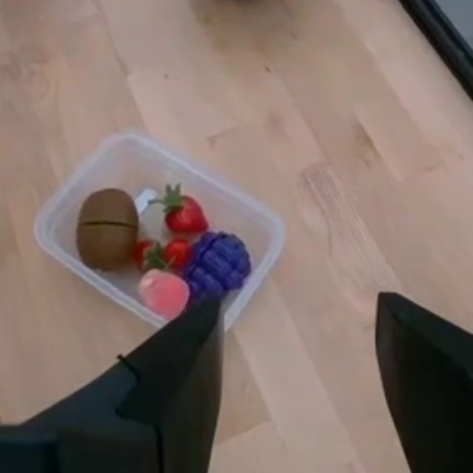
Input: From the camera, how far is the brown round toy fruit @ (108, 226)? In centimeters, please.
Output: 40.3 centimeters
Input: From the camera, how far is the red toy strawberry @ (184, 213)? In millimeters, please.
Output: 430 millimeters
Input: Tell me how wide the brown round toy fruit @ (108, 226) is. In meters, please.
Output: 0.047 meters
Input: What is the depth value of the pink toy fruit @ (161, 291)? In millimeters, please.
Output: 382 millimeters
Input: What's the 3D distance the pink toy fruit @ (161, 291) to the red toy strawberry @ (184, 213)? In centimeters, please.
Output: 7.6 centimeters
